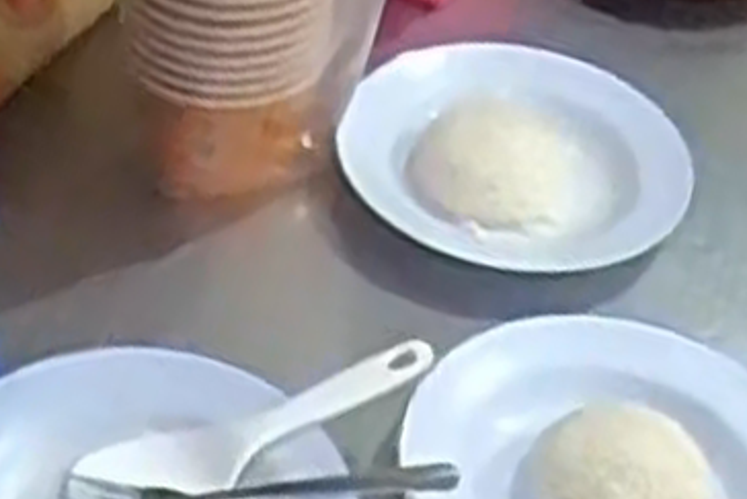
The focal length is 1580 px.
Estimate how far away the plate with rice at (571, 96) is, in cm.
103.3
